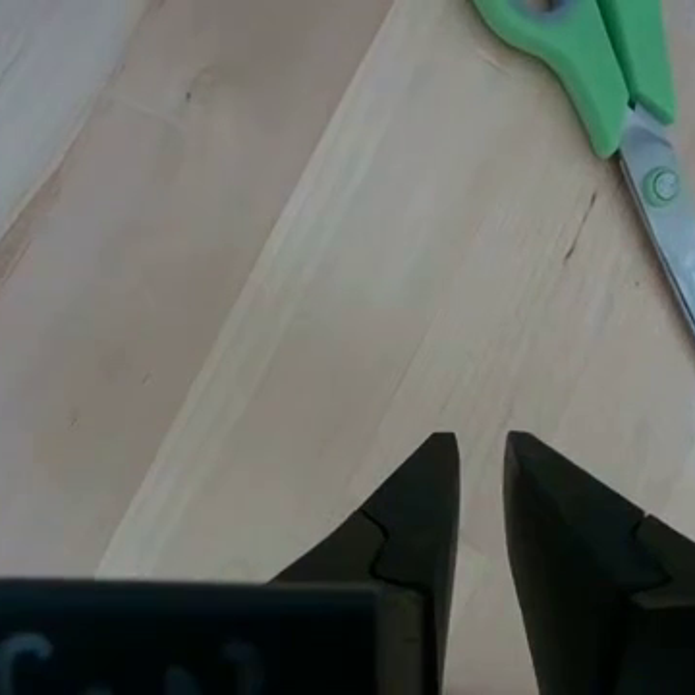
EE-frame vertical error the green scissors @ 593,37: 78 mm up
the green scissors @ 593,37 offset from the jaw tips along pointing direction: 89 mm
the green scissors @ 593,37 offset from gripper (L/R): 39 mm right
